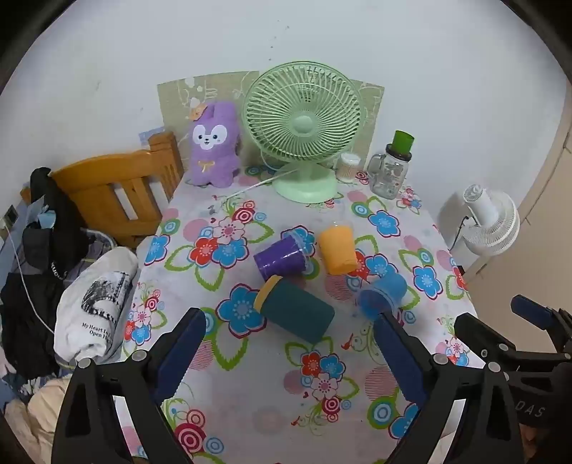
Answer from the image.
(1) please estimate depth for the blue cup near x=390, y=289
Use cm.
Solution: 31.0 cm
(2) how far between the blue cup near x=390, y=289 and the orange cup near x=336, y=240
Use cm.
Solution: 12.4 cm
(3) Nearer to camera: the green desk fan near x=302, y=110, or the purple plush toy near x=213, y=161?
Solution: the green desk fan
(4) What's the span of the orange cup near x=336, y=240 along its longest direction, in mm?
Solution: 88 mm
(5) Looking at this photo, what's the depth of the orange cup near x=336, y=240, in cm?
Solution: 37.4 cm
